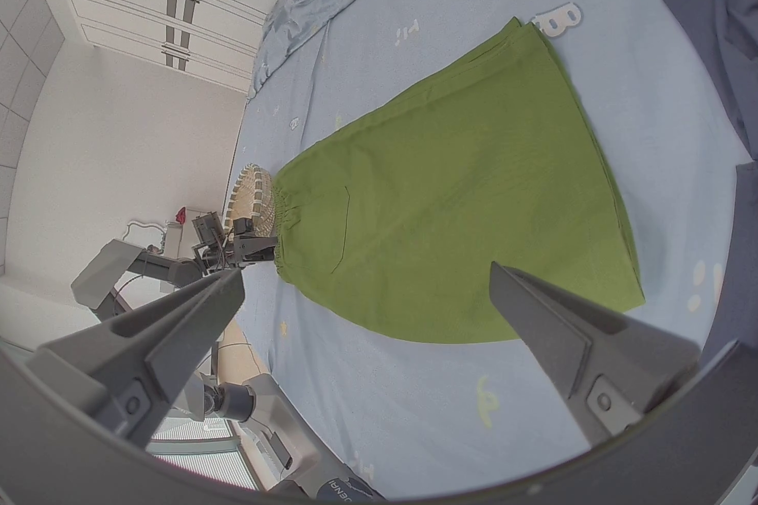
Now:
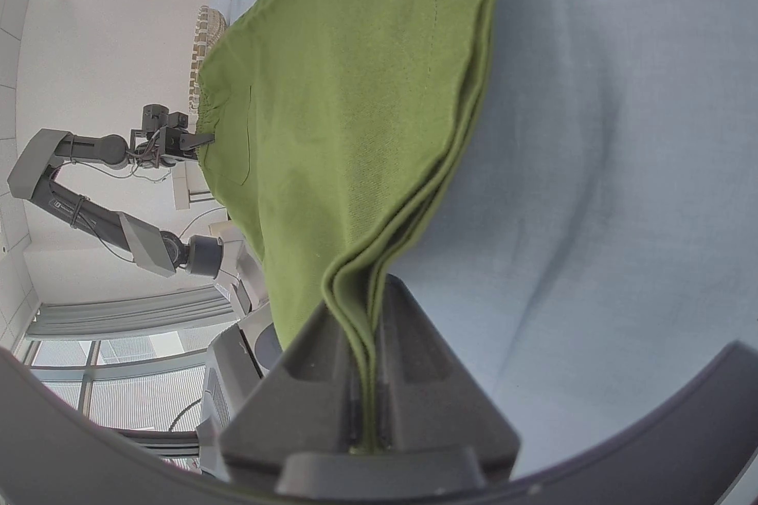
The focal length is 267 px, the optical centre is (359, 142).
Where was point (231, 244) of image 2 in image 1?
[264, 396]
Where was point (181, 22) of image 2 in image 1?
[205, 112]
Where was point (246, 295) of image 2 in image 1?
[283, 447]
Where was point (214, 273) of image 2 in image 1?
[243, 419]
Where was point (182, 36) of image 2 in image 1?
[203, 125]
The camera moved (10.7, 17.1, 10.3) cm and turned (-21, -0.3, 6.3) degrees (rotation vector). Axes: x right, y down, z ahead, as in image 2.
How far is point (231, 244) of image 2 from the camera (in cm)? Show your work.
Match in image 1: (264, 396)
Lens distortion: too large to triangulate
Depth by eye ≈ 48.3 cm
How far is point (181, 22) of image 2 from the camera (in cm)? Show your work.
Match in image 1: (205, 112)
Lens distortion: too large to triangulate
Depth by eye ≈ 240.8 cm
